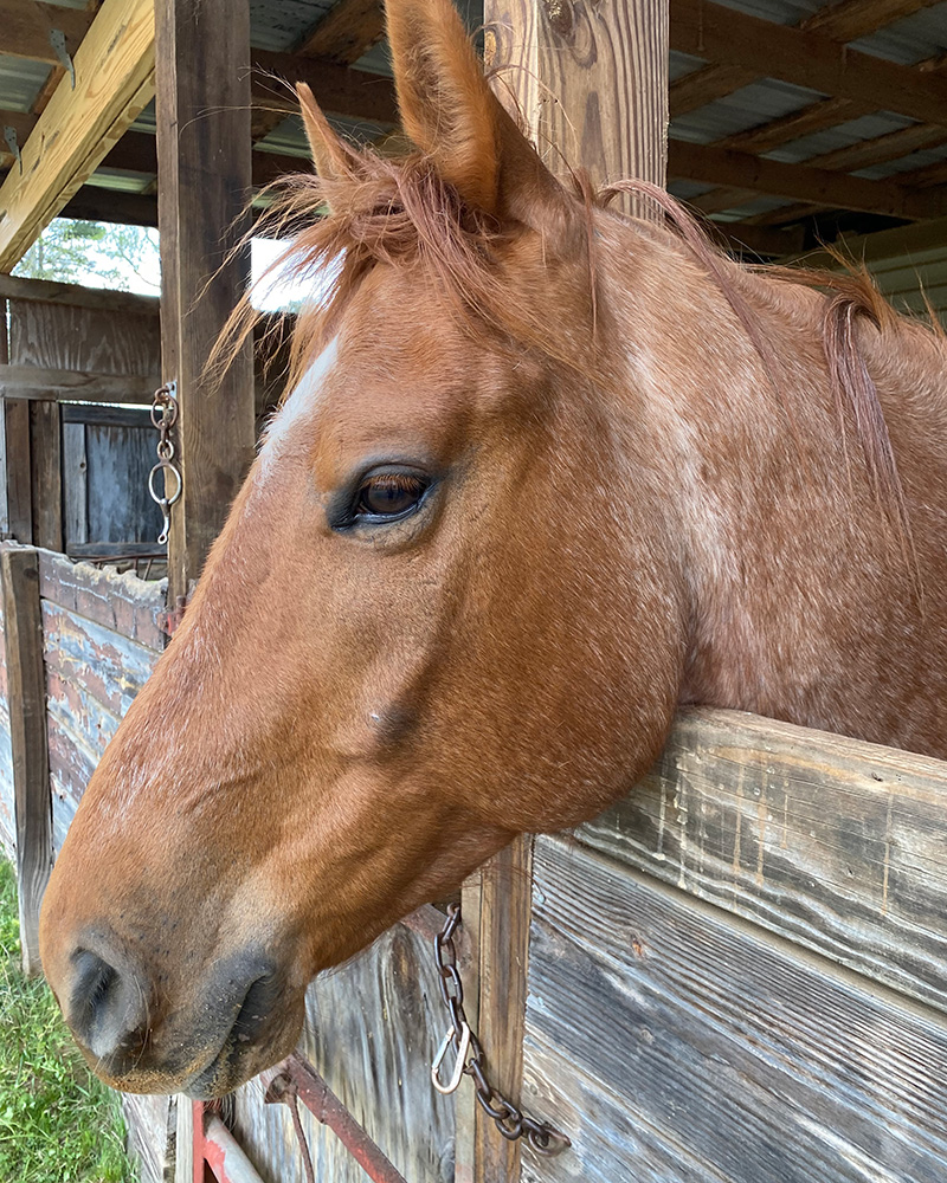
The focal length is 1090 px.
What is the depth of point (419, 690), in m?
0.775
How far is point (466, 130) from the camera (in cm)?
76.9
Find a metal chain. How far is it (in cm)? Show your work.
Location: (476, 1055)
Edges: (436, 937), (538, 1152)
Size in the image = sqrt((538 - 436)**2 + (1152 - 937)**2) = 238 px
Real size ~ 20.0 cm
Depth = focal length * real size / size in the image = 1090 * 20.0 / 238 = 91.6 cm
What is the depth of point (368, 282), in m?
0.832
